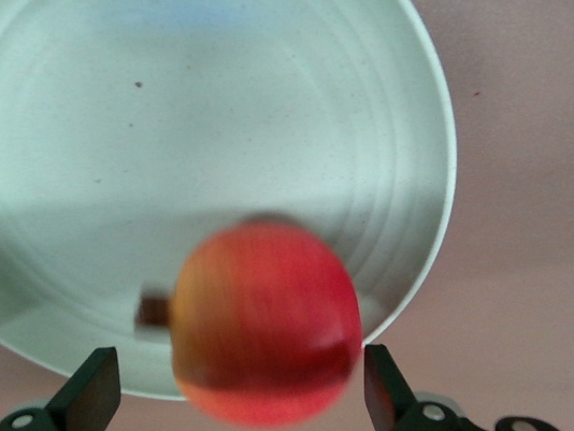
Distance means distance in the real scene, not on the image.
Between the point at column 441, row 276 and the point at column 149, row 40, how far is it? Round it.
Answer:
0.17 metres
Along the viewing direction, how far away is the point at column 340, row 166? Round it.
Answer:
0.17 metres
Could you check which is nearer to the camera, the point at column 149, row 40 or the point at column 268, row 197?
Answer:
the point at column 149, row 40
What's the z-distance of the point at column 441, row 276 from the camera? Round it.
Answer:
0.21 metres
Depth check: is the point at column 252, row 397 in front of the point at column 114, row 219 from the camera's point of view? Return a boolean.
Answer:
true
Camera distance of the point at column 61, row 199? Round it.
Answer:
0.18 metres
How much is the distance from the point at column 252, row 397 to the point at column 340, row 166? Round it.
Answer:
0.09 metres
